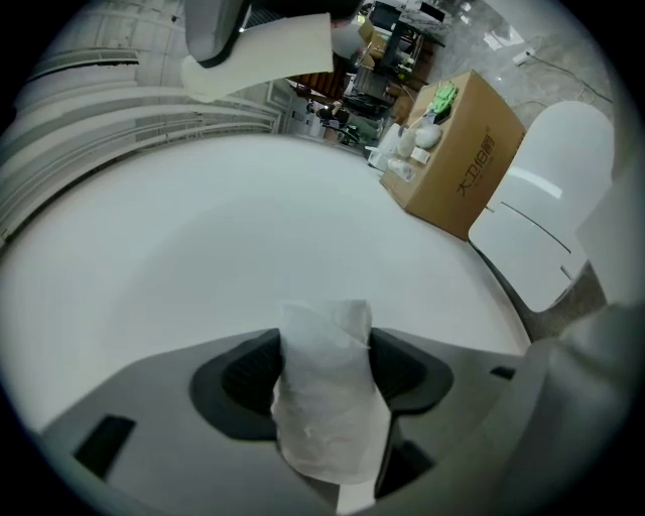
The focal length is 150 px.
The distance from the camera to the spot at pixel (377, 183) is 94.5 centimeters.
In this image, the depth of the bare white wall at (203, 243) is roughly 22.4 centimeters.
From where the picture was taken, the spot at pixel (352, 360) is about 7.8 centimeters away.
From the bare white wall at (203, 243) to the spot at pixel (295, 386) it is 26.6 centimeters.
